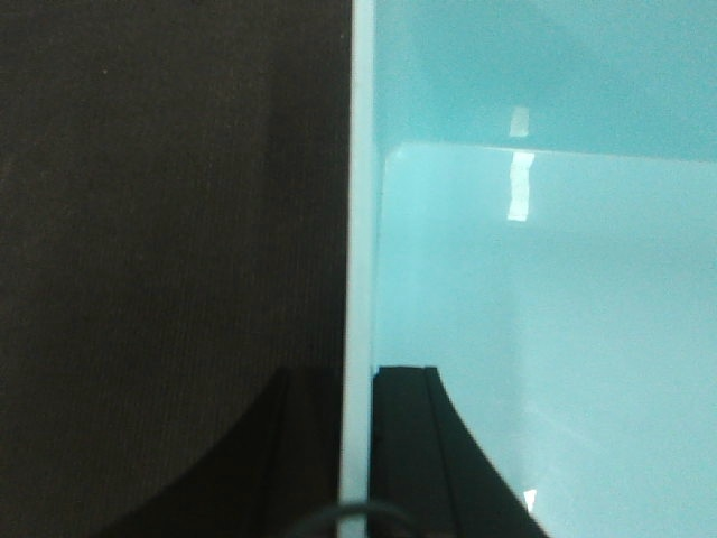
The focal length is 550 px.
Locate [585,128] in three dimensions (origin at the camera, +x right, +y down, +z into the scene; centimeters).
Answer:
(9.0, -4.4, 21.1)

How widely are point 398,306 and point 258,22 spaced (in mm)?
155

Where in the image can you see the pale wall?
(359, 223)

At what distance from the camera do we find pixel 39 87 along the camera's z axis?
260 millimetres

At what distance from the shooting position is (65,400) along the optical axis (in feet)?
0.72

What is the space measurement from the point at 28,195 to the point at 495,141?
0.20 m

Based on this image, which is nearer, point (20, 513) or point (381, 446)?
point (381, 446)

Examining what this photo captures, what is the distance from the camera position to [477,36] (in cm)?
17.9

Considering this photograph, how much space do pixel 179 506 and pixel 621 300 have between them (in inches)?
6.84

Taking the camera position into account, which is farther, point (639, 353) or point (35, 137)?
point (35, 137)

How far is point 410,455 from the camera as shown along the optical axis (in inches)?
3.22

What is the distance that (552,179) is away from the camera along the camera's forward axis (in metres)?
0.22

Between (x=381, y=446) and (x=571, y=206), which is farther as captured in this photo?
(x=571, y=206)

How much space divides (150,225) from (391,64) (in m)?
0.12

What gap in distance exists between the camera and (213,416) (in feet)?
0.69

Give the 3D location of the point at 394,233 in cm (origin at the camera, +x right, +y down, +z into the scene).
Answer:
(1.9, -0.4, 21.3)

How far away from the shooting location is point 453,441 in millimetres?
86

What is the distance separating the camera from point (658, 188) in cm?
21.3
